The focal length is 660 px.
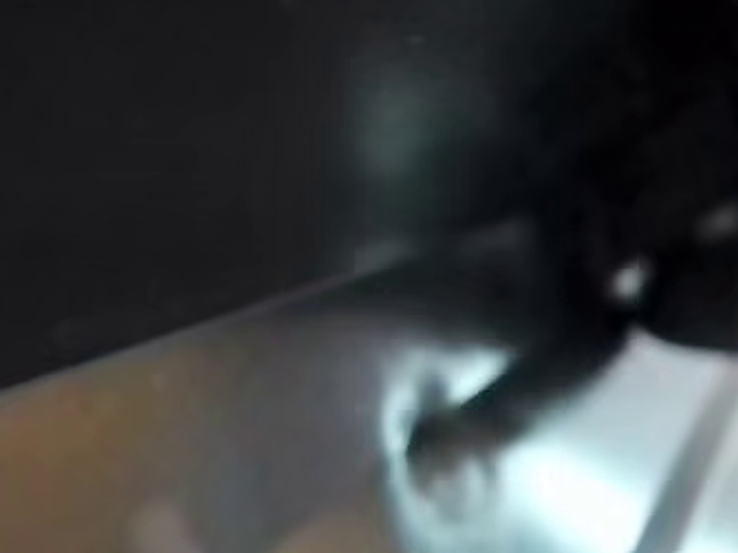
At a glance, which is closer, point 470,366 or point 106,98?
point 106,98

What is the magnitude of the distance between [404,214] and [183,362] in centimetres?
3.9

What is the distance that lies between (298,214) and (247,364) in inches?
1.50

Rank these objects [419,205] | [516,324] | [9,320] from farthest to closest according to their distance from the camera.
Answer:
[516,324] > [419,205] > [9,320]

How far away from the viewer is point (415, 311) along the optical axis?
0.304 feet

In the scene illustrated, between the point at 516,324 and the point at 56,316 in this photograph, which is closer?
the point at 56,316

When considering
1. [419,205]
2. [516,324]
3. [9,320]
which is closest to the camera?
[9,320]

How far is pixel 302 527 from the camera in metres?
0.095

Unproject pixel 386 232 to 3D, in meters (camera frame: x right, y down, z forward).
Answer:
(0.002, -0.004, 0.073)

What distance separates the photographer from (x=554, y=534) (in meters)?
0.107

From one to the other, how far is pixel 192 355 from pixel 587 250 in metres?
0.062

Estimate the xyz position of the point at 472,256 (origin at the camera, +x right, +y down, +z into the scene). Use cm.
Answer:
(1.4, -0.2, 9.3)

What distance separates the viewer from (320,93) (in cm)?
6.1

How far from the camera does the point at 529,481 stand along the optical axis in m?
0.111

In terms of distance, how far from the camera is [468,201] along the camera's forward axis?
0.080 m

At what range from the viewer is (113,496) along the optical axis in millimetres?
82

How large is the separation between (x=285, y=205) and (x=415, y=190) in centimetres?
1.5

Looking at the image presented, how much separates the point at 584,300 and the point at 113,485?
7.7 cm

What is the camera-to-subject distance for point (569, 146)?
0.086 metres

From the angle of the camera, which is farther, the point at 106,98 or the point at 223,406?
the point at 223,406

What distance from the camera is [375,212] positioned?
0.070m

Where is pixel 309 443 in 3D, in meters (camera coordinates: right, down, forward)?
(-0.009, 0.026, 0.100)

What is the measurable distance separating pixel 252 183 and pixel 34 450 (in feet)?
0.133
